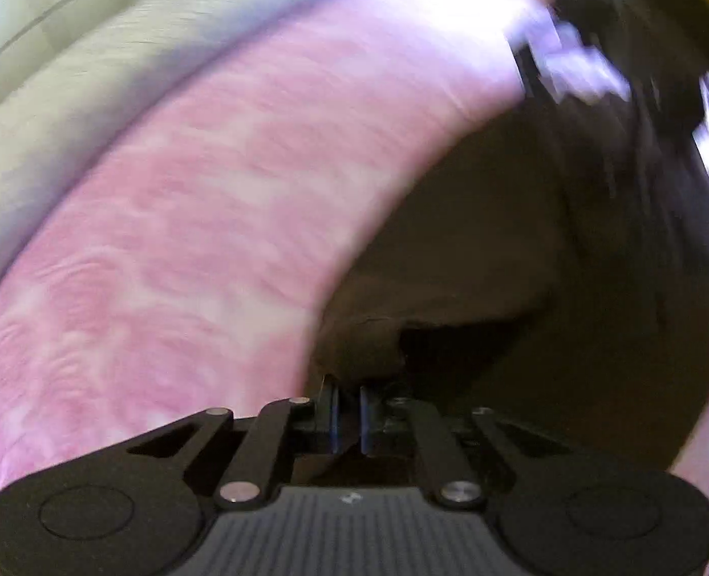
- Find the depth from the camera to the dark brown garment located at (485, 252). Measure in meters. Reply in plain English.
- The distance from the camera to the dark brown garment located at (485, 252) is 0.214 m.
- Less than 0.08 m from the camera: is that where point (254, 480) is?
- Yes.
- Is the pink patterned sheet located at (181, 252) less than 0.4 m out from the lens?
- Yes.
